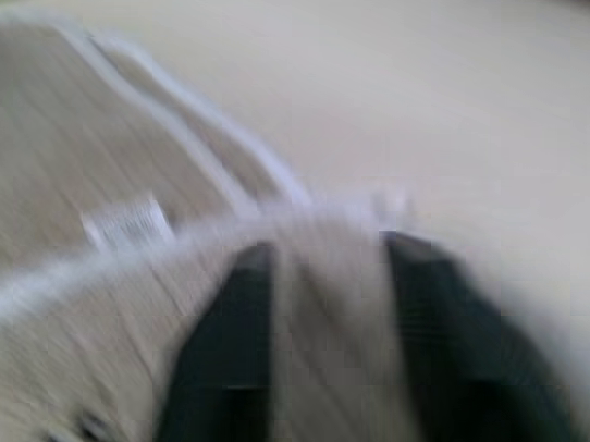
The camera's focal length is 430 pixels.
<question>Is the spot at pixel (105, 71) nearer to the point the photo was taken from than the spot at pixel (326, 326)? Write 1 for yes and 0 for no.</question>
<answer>0</answer>
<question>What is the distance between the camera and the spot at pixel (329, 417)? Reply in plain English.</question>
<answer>The image puts the spot at pixel (329, 417) at a depth of 8.6 cm.</answer>
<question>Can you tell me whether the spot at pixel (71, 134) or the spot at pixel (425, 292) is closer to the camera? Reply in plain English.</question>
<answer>Comparing how far the spot at pixel (71, 134) and the spot at pixel (425, 292) are from the camera, the nearer is the spot at pixel (425, 292).</answer>
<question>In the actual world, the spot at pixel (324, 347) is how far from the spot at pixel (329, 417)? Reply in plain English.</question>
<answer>Going straight from the spot at pixel (324, 347) to the spot at pixel (329, 417) covers 1.6 cm.</answer>
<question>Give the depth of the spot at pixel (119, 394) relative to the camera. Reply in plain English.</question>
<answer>From where the picture was taken, the spot at pixel (119, 394) is about 8.7 cm away.</answer>
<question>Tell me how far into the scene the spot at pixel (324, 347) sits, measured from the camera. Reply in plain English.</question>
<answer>Looking through the camera, the spot at pixel (324, 347) is about 9.8 cm away.</answer>
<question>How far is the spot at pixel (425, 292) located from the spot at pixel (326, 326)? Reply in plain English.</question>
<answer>The real-world distance between the spot at pixel (425, 292) and the spot at pixel (326, 326) is approximately 3.4 cm.</answer>
